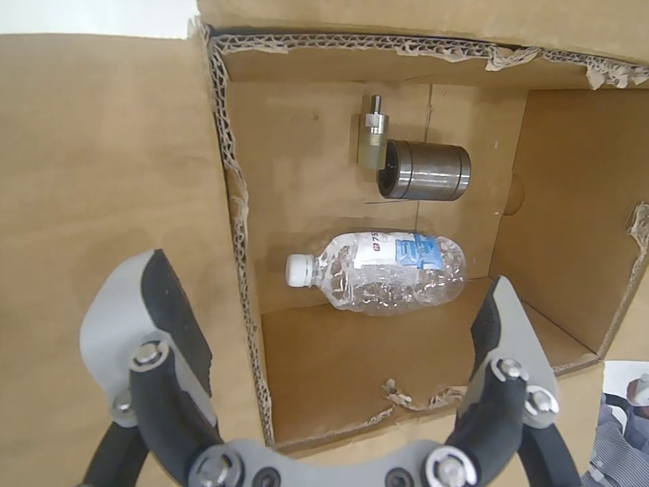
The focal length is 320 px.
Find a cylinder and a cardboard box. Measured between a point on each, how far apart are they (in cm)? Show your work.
Cylinder: pixel (419, 170), depth ≈ 27.0 cm
Cardboard box: pixel (80, 156), depth ≈ 10.3 cm
Difference across the image ≈ 16.0 cm
Depth difference = 27.0 - 10.3 = 16.7 cm
Total distance = √(difference across the image² + depth difference²) = √(16.0² + 16.7²) = 23.1 cm
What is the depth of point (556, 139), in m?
0.30
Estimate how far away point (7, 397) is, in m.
0.12
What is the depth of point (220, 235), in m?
0.13
